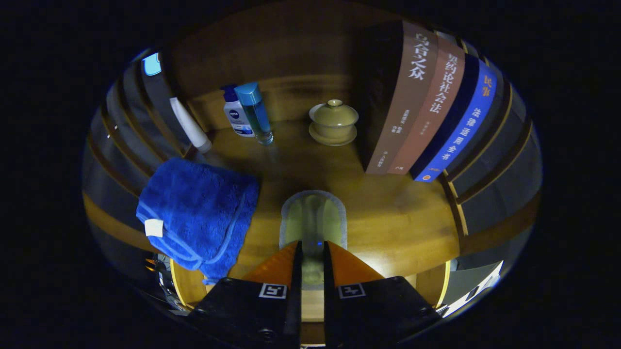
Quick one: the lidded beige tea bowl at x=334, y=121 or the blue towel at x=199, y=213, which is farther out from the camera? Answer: It's the lidded beige tea bowl.
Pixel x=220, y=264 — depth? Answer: It's 14.8 cm away.
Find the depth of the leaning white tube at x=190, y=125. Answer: 22.1 cm.
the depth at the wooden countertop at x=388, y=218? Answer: Approximately 20.3 cm.
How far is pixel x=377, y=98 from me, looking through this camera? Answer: The depth is 16.5 cm.
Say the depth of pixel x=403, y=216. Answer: Roughly 20.2 cm.
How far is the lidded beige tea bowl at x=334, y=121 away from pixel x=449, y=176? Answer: Around 23.3 cm.
